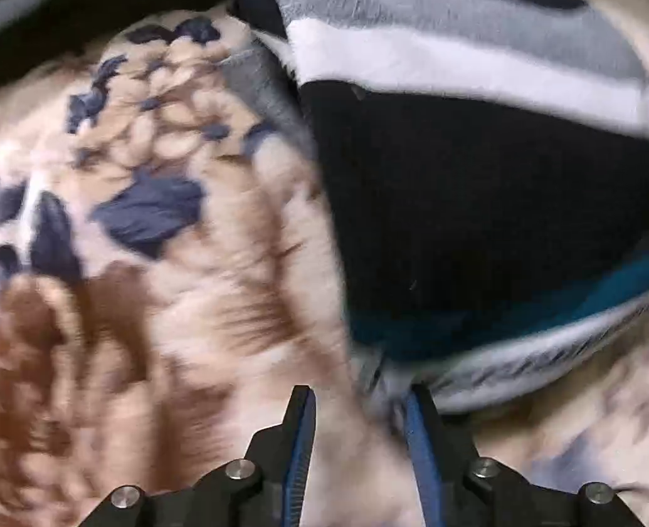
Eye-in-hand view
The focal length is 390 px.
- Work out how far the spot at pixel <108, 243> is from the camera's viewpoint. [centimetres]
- approx. 17.6 centimetres
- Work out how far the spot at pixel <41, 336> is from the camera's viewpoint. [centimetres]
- approx. 15.7 centimetres
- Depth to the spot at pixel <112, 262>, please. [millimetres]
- approx. 173 millimetres
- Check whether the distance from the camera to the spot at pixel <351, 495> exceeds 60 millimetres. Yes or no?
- yes
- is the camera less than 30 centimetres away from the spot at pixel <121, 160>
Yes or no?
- yes
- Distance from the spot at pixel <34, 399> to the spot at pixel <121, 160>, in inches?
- approx. 5.4 inches
